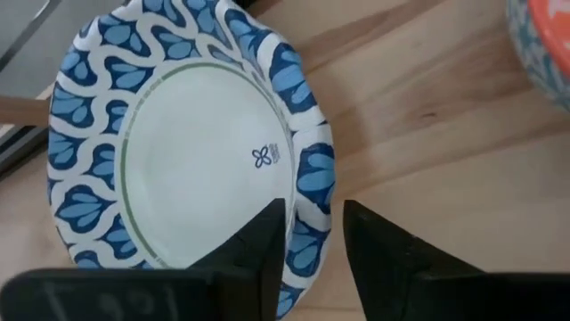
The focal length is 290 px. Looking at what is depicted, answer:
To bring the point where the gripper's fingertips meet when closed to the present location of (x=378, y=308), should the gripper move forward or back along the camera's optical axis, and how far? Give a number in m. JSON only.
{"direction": "back", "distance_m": 0.036}

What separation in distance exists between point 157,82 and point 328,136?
10.9 cm

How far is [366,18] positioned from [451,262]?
0.124 m

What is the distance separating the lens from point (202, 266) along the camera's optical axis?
62 mm

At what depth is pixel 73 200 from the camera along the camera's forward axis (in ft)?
0.541

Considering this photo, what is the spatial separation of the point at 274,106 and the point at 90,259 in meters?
0.140

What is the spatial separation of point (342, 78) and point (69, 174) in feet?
0.525

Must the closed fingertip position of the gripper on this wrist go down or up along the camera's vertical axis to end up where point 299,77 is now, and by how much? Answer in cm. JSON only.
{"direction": "up", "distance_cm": 4.9}

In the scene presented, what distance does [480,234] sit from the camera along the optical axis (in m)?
0.129

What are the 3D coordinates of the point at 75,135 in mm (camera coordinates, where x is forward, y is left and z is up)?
(159, 118, 14)

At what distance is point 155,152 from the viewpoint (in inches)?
7.14

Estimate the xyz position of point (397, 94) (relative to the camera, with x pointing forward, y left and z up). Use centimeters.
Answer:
(14.0, -5.3, 3.2)

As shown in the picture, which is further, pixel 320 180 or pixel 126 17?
pixel 126 17

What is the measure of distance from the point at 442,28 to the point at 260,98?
0.090 m

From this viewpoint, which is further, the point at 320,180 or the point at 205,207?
the point at 205,207

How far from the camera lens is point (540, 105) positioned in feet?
0.384

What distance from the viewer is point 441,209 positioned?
13.5 centimetres

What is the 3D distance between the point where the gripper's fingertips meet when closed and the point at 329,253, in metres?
0.063

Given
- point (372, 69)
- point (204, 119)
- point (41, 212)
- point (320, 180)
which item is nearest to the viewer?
point (320, 180)

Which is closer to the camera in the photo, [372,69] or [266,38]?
[266,38]

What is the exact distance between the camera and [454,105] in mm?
130

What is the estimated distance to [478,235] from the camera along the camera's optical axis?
0.130 metres

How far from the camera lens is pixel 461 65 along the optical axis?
0.418ft

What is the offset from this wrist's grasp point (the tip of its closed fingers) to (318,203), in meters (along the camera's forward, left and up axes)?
(-0.012, 0.001, 0.005)

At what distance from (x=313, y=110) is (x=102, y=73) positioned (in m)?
0.119

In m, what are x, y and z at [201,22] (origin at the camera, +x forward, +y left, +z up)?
(0.128, 0.039, 0.062)

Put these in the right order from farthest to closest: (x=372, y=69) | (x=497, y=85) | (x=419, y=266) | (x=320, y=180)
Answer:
(x=372, y=69), (x=497, y=85), (x=320, y=180), (x=419, y=266)
